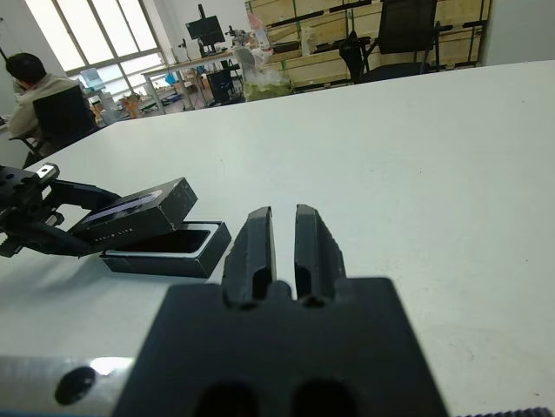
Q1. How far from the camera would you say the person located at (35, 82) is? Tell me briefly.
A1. From the lens, the person located at (35, 82) is about 1810 millimeters away.

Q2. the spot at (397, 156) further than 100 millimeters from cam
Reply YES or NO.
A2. YES

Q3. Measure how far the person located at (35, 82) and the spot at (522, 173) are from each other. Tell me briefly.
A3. The Euclidean distance from the person located at (35, 82) to the spot at (522, 173) measures 2595 millimeters.

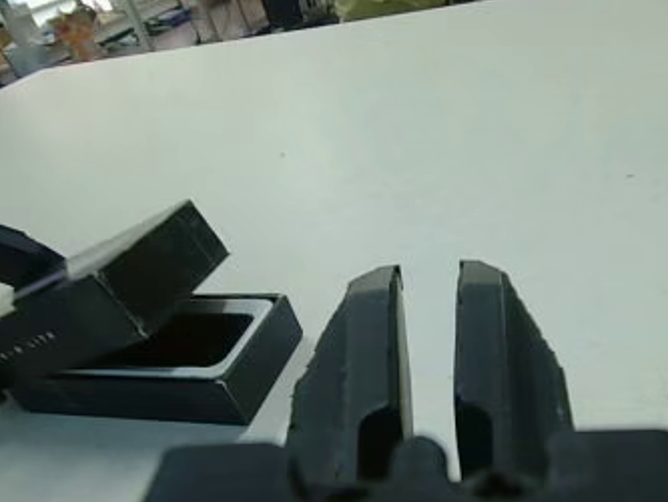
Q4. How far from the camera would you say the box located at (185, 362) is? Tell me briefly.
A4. From the lens, the box located at (185, 362) is about 220 millimeters away.

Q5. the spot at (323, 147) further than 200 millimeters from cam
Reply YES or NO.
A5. YES

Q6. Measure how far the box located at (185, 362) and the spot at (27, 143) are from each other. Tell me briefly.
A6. The Euclidean distance from the box located at (185, 362) to the spot at (27, 143) measures 498 millimeters.

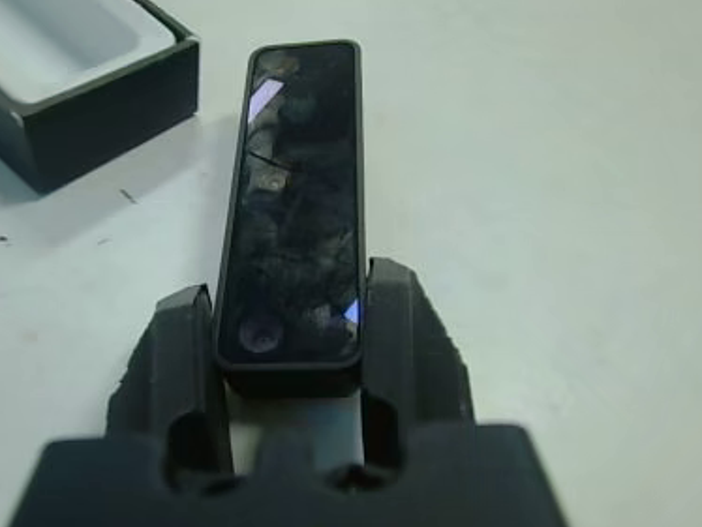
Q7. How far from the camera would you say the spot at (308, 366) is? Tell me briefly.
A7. From the lens, the spot at (308, 366) is about 91 millimeters away.

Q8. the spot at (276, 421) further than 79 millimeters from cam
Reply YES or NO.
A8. YES

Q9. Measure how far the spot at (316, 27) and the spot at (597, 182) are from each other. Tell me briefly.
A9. The Euclidean distance from the spot at (316, 27) to the spot at (597, 182) measures 98 millimeters.

